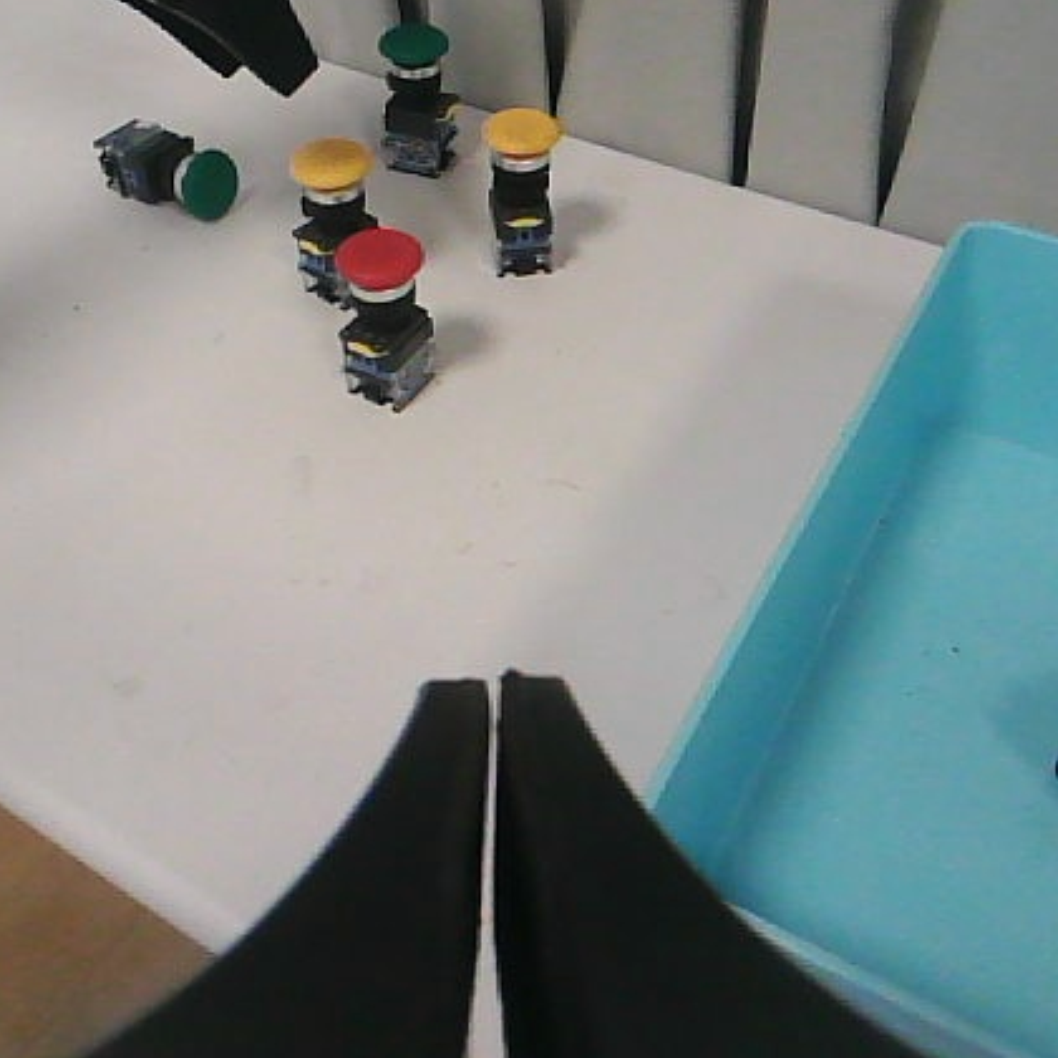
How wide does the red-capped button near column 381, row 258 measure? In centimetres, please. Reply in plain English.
Somewhere near 3.7 centimeters.
